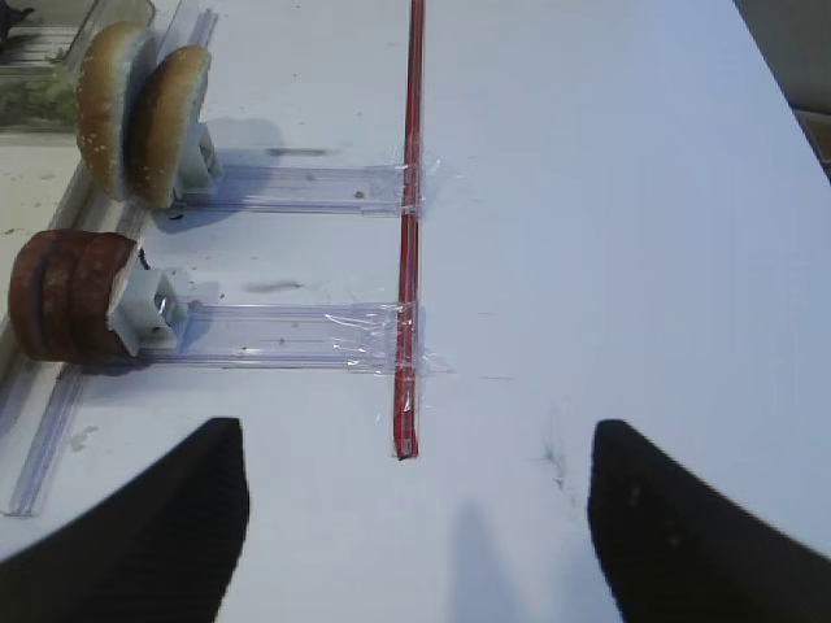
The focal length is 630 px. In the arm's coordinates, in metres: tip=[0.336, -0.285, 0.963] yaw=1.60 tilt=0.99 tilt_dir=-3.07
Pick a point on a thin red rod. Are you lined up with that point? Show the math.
Thin red rod: pixel (412, 195)
Going straight down, the gripper lands at: (443, 615)
Gap right in the image ≈ -0.014 m
Gap up in the image ≈ 0.239 m
Image right, in the arm's axes = (cos(yaw), sin(yaw)) = (cos(1.60), sin(1.60)) = (-0.029, 1.000)
Image up, in the arm's axes = (-sin(yaw), cos(yaw)) = (-1.000, -0.029)
Move = gap right × image right + gap up × image up = -0.014 × (-0.029, 1.000) + 0.239 × (-1.000, -0.029) = (-0.239, -0.021) m
Goal = tip + move = (0.336, -0.285) + (-0.239, -0.021) = (0.097, -0.306) m
Length of the move = √((-0.239)² + (-0.021)²) = 0.240 m
Lined up (within 0.02 m)? 0.240 ≥ 0.02, so no
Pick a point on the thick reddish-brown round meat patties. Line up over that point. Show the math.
Thick reddish-brown round meat patties: pixel (64, 293)
Going straight down, the gripper lands at: (443, 615)
Gap right in the image ≈ -0.163 m
Gap up in the image ≈ 0.120 m
Image right, in the arm's axes = (cos(yaw), sin(yaw)) = (cos(1.60), sin(1.60)) = (-0.029, 1.000)
Image up, in the arm's axes = (-sin(yaw), cos(yaw)) = (-1.000, -0.029)
Move = gap right × image right + gap up × image up = -0.163 × (-0.029, 1.000) + 0.120 × (-1.000, -0.029) = (-0.115, -0.166) m
Goal = tip + move = (0.336, -0.285) + (-0.115, -0.166) = (0.221, -0.451) m
Length of the move = √((-0.115)² + (-0.166)²) = 0.202 m
Lined up before the move (within 0.02 m)? 0.202 ≥ 0.02, so no
